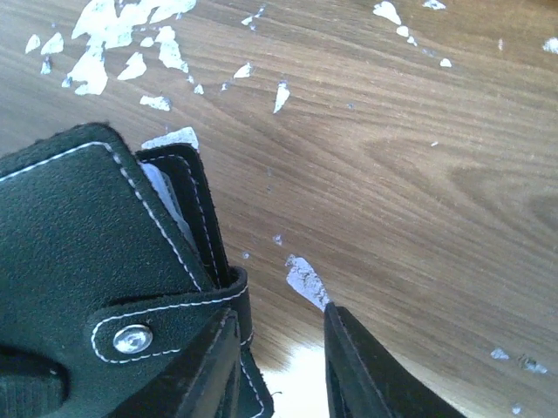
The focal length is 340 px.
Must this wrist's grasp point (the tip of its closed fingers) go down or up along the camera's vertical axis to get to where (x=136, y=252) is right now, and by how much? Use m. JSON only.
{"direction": "up", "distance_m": 0.023}

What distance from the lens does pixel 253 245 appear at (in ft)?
0.523

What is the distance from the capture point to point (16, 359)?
0.089 meters

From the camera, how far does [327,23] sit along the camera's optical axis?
0.157 metres

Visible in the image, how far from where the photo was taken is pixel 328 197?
0.496ft

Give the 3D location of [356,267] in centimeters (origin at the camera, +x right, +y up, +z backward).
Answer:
(3.2, -2.5, -14.6)

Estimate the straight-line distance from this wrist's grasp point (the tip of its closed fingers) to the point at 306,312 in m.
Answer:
0.057

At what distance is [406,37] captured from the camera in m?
0.146

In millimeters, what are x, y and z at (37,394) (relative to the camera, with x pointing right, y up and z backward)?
(-66, -49, -91)

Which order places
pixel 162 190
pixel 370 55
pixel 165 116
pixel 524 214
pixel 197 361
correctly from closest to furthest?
pixel 197 361 → pixel 162 190 → pixel 524 214 → pixel 370 55 → pixel 165 116

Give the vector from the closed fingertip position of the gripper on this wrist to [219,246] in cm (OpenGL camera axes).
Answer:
(-1.9, 2.2, -0.9)

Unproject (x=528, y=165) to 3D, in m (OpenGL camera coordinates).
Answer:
(0.096, 0.018, -0.130)

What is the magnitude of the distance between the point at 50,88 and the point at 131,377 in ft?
0.611

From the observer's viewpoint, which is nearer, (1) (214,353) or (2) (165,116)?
(1) (214,353)

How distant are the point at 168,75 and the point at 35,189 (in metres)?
0.127

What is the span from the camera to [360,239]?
14.6 centimetres

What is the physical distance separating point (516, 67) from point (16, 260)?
0.178 m

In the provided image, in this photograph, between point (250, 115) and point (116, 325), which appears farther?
point (250, 115)

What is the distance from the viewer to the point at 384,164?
0.477 ft

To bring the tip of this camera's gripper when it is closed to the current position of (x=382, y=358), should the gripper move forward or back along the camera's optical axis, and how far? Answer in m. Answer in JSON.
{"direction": "back", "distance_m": 0.030}

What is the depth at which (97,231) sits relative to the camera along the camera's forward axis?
77mm

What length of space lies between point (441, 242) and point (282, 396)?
9.6cm

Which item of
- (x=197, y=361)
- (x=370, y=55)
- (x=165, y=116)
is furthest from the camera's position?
(x=165, y=116)

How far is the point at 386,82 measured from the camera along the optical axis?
147 millimetres

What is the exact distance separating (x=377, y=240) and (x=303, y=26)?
10.5cm

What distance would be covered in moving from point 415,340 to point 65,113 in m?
0.219

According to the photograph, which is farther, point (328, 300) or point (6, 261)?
point (328, 300)
